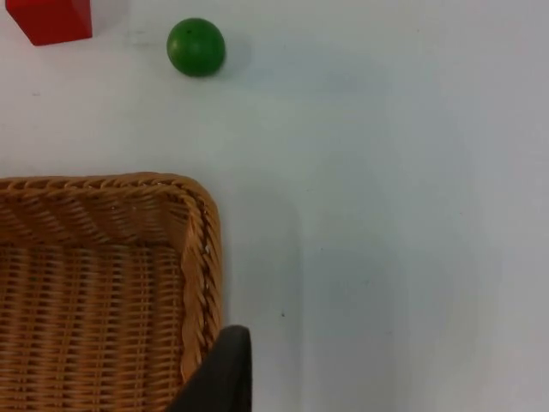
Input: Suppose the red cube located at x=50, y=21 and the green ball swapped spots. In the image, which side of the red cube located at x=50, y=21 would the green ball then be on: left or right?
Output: left
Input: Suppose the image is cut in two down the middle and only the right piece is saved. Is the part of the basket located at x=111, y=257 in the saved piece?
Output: no
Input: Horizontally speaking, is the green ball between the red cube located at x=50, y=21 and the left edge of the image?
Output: no
